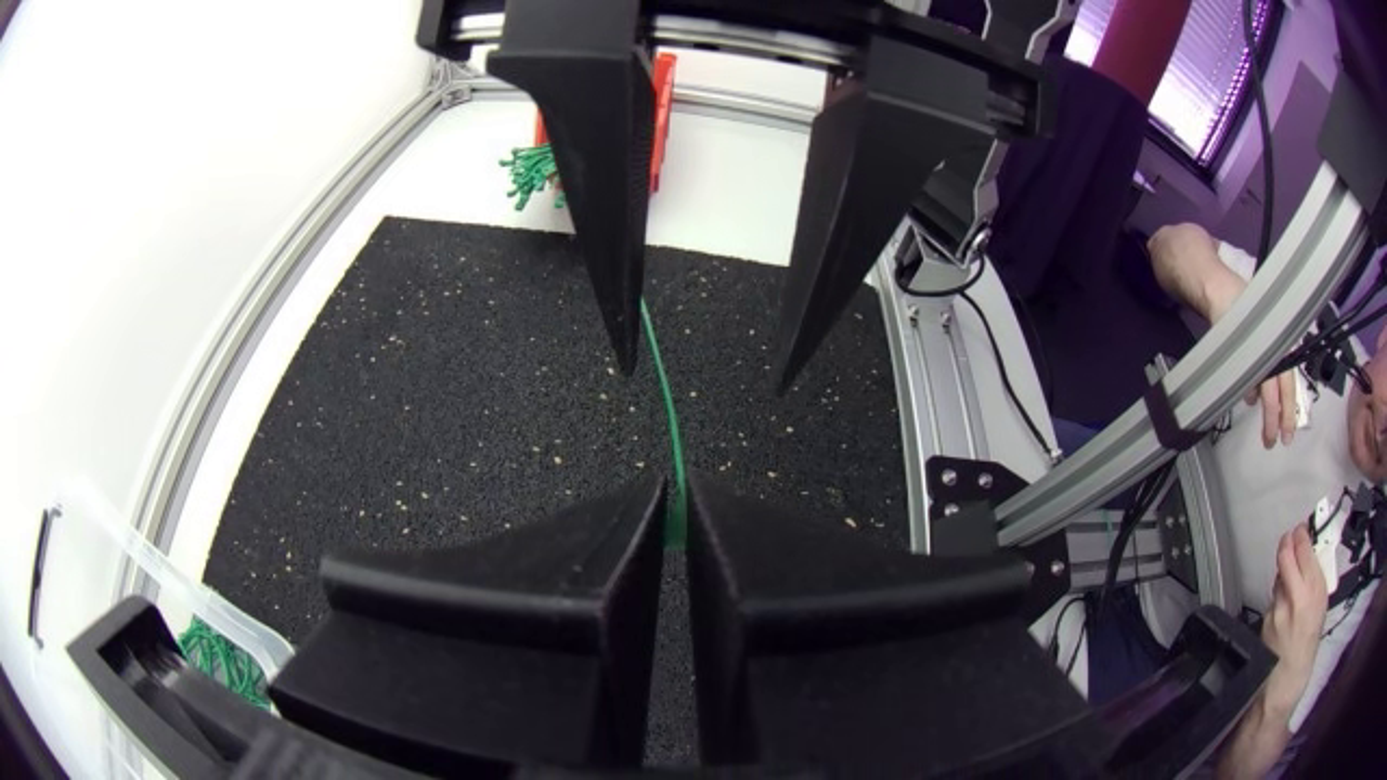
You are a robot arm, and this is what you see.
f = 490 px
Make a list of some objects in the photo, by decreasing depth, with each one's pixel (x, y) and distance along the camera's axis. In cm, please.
- red plastic holder: [666, 63], 57.5 cm
- black rubber mat: [458, 384], 39.2 cm

